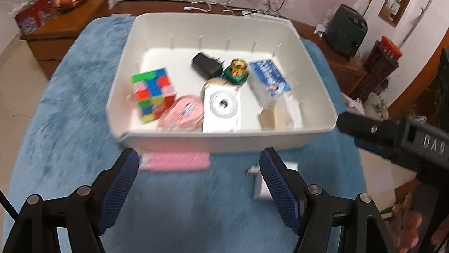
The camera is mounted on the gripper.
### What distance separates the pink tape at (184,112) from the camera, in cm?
Depth: 26.3 centimetres.

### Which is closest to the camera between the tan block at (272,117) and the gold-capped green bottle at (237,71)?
The tan block is in front.

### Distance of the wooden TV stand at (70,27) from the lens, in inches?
29.9 inches from the camera.

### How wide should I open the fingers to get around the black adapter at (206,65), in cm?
I'd put it at 6.1 centimetres.

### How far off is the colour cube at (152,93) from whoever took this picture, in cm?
Maybe 26.3 centimetres.

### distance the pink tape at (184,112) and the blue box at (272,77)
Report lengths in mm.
The distance is about 175 millimetres.

